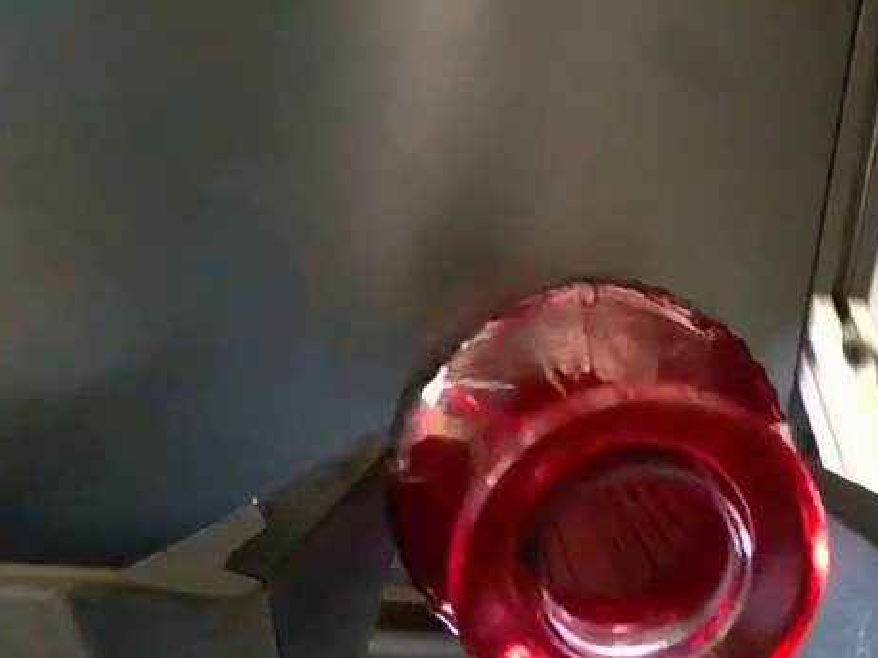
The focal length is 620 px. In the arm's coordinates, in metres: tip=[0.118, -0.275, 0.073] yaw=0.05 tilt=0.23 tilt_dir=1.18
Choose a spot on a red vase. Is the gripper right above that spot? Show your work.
Red vase: at (610, 501)
Spot straight below the gripper: (566, 459)
Error right in the picture ≈ -0.001 m
Error up in the picture ≈ 0.006 m (measured in the arm's xy plane; from this camera angle, the point appears below the landing spot)
Picture right, in the arm's axes = (cos(yaw), sin(yaw)) = (cos(0.05), sin(0.05)) = (0.999, 0.050)
Picture up, in the arm's axes = (-sin(yaw), cos(yaw)) = (-0.050, 0.999)
Move = error right × picture right + error up × picture up = -0.001 × (0.999, 0.050) + 0.006 × (-0.050, 0.999) = (-0.001, 0.006) m
New position = tip + move = (0.118, -0.275) + (-0.001, 0.006) = (0.117, -0.269) m
Length of the move = √((-0.001)² + 0.006²) = 0.006 m
Lined up (within 0.02 m)? 0.006 < 0.02, so yes
